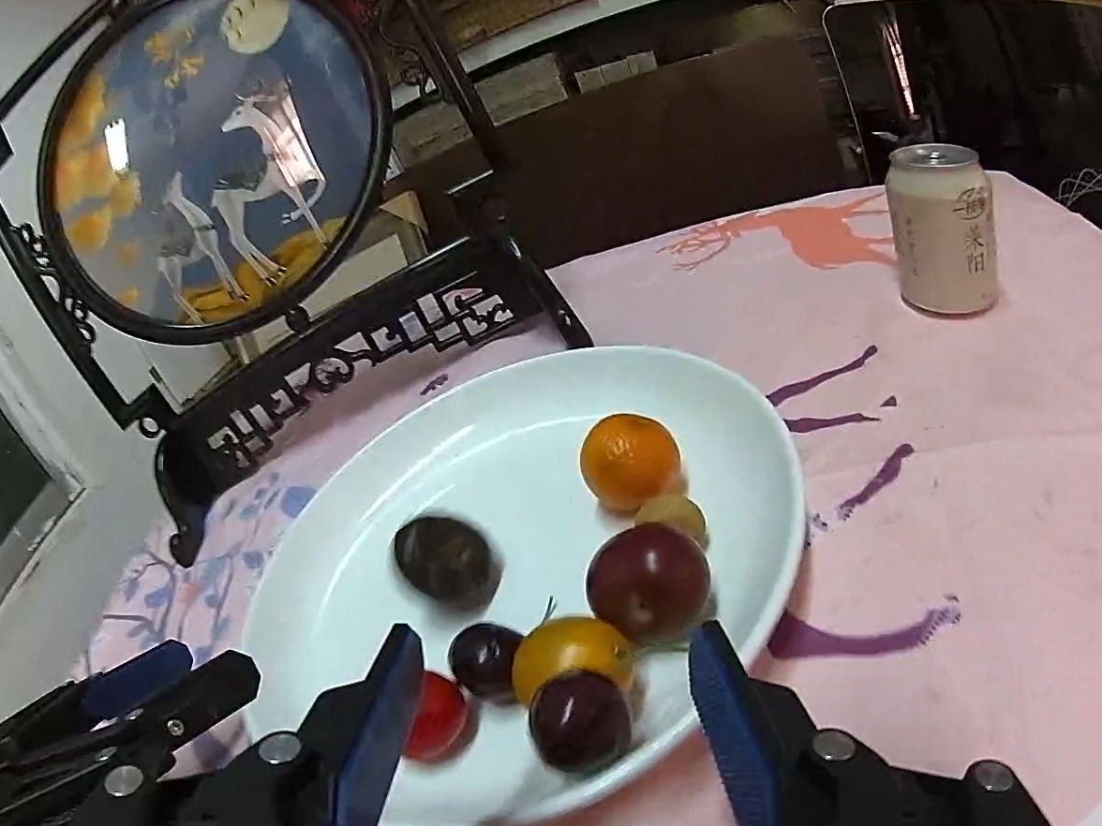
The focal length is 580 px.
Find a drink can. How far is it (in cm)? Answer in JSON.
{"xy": [940, 196], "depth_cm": 21.9}
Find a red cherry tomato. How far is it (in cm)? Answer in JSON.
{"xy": [439, 720], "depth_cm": 17.9}
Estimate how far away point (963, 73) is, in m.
1.370
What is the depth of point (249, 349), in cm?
130.3
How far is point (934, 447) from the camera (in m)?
0.202
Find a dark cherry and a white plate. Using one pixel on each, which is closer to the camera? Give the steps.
Dark cherry: pixel (580, 712), depth ≈ 13.7 cm
White plate: pixel (486, 454), depth ≈ 31.8 cm
Compare the depths: 13.7 < 31.8
Closer to the camera: dark cherry
